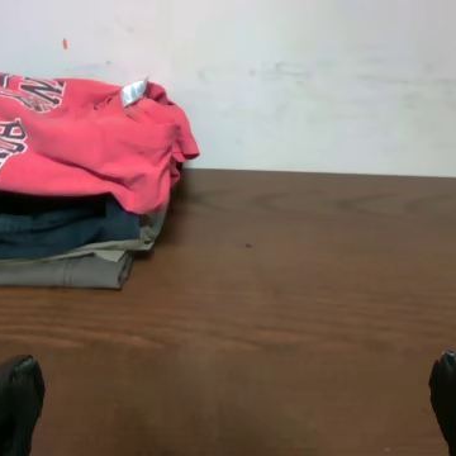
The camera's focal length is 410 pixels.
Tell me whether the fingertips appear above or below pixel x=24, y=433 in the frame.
Above.

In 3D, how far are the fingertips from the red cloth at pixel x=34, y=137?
Roughly 0.341 metres.

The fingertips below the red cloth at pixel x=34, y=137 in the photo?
Yes.

